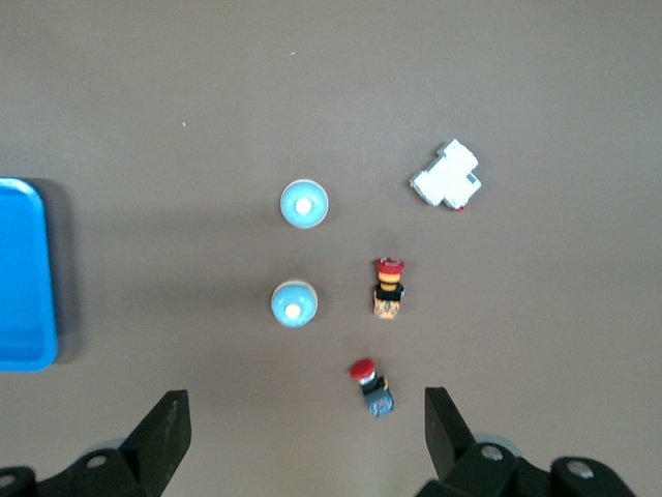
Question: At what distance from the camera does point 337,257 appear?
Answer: I'd estimate 55.4 cm.

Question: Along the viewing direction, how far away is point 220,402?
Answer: The depth is 59.5 cm.

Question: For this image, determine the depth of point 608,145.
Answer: It's about 52.8 cm away.

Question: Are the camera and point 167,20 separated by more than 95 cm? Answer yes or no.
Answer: no

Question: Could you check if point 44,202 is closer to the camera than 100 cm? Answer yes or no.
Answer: yes

